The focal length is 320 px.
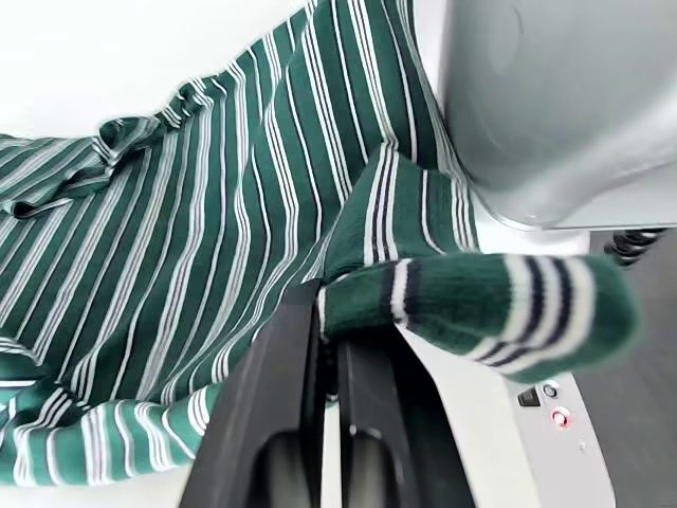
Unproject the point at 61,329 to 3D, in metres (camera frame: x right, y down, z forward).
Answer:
(-0.186, 0.038, 0.213)

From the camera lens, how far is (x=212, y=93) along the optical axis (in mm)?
283

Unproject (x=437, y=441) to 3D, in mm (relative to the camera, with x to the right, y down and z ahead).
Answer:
(16, 28, 53)

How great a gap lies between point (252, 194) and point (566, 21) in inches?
6.80

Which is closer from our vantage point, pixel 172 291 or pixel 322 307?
pixel 322 307

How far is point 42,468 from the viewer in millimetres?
132

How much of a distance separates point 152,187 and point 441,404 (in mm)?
272

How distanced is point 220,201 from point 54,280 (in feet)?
0.420

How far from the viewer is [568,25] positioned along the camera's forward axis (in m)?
0.085

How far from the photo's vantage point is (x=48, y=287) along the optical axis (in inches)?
8.68

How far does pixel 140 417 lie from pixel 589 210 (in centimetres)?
19.7

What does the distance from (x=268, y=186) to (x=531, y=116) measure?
0.147m

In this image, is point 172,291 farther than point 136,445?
Yes

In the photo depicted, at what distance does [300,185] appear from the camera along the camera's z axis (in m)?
0.196

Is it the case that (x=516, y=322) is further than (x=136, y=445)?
No

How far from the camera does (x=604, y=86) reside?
0.101 metres

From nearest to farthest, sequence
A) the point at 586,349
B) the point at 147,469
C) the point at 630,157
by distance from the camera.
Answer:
the point at 586,349, the point at 630,157, the point at 147,469

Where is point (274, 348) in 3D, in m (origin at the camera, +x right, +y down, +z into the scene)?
(-0.013, 0.015, 0.063)

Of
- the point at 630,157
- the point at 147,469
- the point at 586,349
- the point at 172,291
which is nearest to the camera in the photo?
the point at 586,349

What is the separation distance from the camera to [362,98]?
0.587 ft

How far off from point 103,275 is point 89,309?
24 mm

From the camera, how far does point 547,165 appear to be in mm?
110

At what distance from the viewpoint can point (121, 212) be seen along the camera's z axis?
0.802 ft
